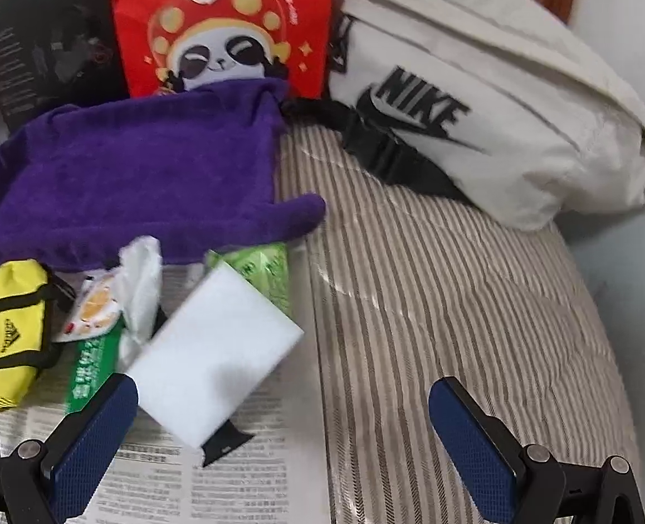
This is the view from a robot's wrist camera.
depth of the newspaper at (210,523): 0.131 metres
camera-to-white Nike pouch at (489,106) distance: 0.237 metres
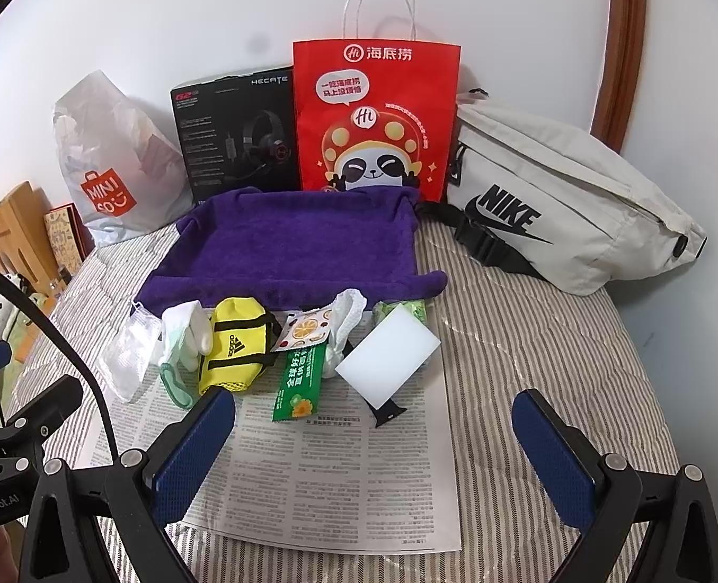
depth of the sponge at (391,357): 0.271 metres
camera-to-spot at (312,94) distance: 0.401 metres
